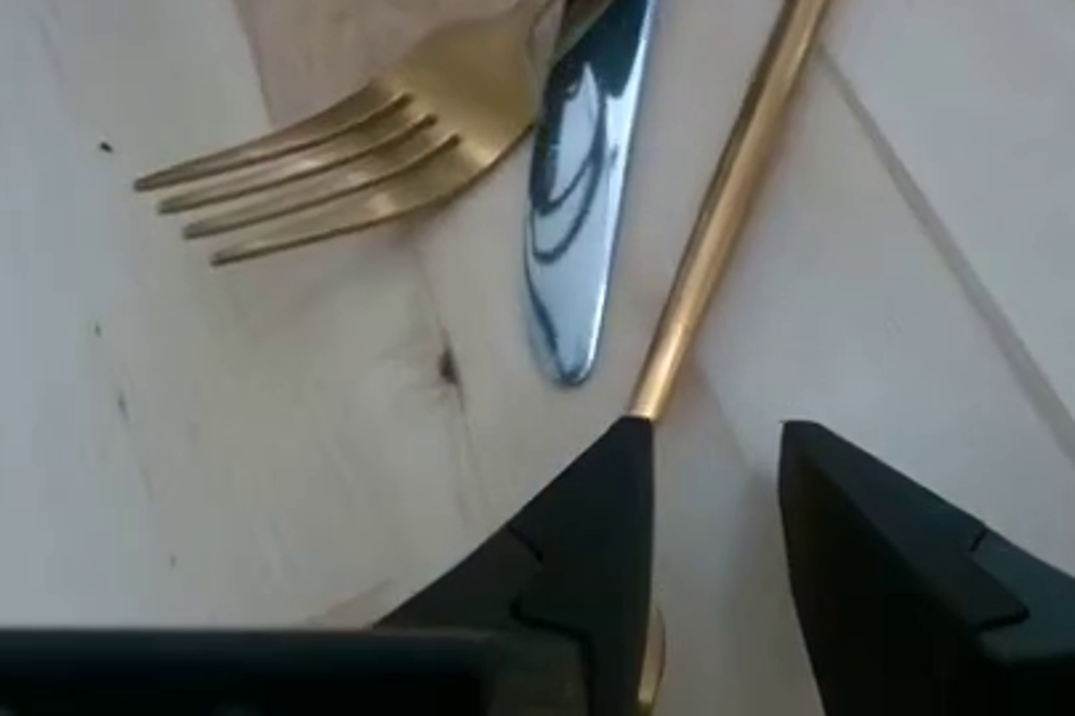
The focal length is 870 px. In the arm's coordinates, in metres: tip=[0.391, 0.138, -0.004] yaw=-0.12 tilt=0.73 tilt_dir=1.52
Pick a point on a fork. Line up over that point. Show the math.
Fork: pixel (323, 145)
Going straight down, the gripper lands at: (726, 452)
Gap right in the picture ≈ -0.054 m
Gap up in the picture ≈ 0.041 m
Picture right, in the arm's axes = (cos(yaw), sin(yaw)) = (cos(-0.12), sin(-0.12)) = (0.993, -0.120)
Picture up, in the arm's axes = (-sin(yaw), cos(yaw)) = (0.120, 0.993)
Move = gap right × picture right + gap up × picture up = -0.054 × (0.993, -0.120) + 0.041 × (0.120, 0.993) = (-0.049, 0.047) m
Target = tip + move = (0.391, 0.138) + (-0.049, 0.047) = (0.342, 0.185) m
Length of the move = √((-0.049)² + 0.047²) = 0.068 m
Lined up before moving (within 0.02 m)? 0.068 ≥ 0.02, so no
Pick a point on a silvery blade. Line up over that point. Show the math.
Silvery blade: pixel (570, 227)
Going straight down, the gripper lands at: (726, 452)
Gap right in the picture ≈ -0.019 m
Gap up in the picture ≈ 0.028 m
Picture right, in the arm's axes = (cos(yaw), sin(yaw)) = (cos(-0.12), sin(-0.12)) = (0.993, -0.120)
Picture up, in the arm's axes = (-sin(yaw), cos(yaw)) = (0.120, 0.993)
Move = gap right × picture right + gap up × picture up = -0.019 × (0.993, -0.120) + 0.028 × (0.120, 0.993) = (-0.016, 0.030) m
Target = tip + move = (0.391, 0.138) + (-0.016, 0.030) = (0.375, 0.168) m
Length of the move = √((-0.016)² + 0.030²) = 0.034 m
Lined up before moving (within 0.02 m)? 0.034 ≥ 0.02, so no
